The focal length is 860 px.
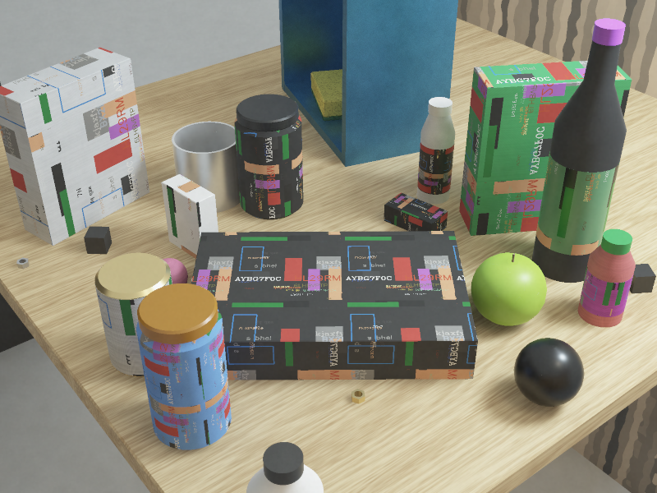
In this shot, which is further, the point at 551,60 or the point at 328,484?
the point at 551,60

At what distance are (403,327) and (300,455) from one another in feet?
0.855

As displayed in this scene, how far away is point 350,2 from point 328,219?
0.911 feet

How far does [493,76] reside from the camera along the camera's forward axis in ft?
3.284

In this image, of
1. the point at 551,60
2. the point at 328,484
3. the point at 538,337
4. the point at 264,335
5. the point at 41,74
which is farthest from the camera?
the point at 551,60

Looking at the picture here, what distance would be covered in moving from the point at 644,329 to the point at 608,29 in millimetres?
327

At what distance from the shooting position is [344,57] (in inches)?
45.16

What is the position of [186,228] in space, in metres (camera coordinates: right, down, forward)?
(-0.172, -0.021, 1.041)

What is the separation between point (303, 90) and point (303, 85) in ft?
0.062

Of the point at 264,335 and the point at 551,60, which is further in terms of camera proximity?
the point at 551,60

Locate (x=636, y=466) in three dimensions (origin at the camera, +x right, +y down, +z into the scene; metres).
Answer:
(0.629, 0.449, 1.766)

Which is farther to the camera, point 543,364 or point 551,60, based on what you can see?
point 551,60

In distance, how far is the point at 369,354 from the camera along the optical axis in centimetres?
86.4

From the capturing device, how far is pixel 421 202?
111.0 centimetres

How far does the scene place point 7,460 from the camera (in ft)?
6.171

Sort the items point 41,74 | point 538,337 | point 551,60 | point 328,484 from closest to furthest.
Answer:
1. point 328,484
2. point 538,337
3. point 41,74
4. point 551,60

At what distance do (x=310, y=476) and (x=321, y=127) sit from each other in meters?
0.740

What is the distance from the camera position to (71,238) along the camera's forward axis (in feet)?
3.583

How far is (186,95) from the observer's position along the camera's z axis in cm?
142.8

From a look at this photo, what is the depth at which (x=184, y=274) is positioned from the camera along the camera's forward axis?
0.983 m

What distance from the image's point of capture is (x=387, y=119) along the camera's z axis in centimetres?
121.8

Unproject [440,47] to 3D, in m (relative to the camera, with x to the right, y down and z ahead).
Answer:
(0.154, -0.273, 1.186)

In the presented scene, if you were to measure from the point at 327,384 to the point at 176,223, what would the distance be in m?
0.304
